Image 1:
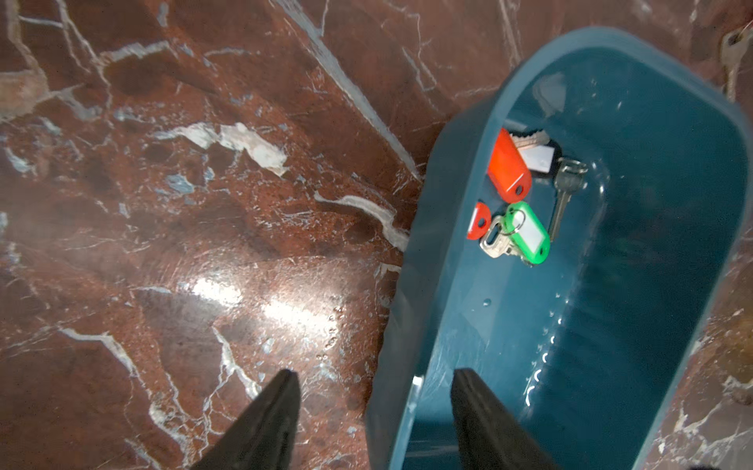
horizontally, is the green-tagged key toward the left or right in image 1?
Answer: Right
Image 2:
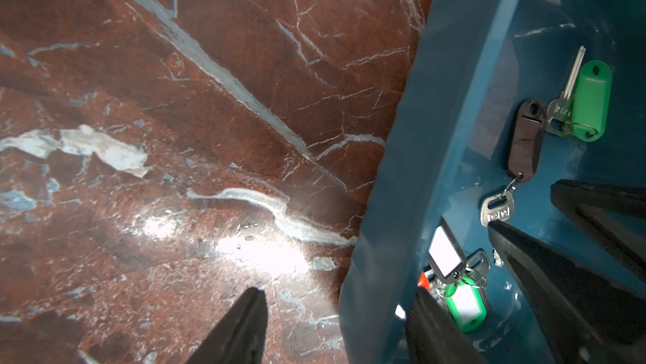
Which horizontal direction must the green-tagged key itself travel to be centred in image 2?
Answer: Left
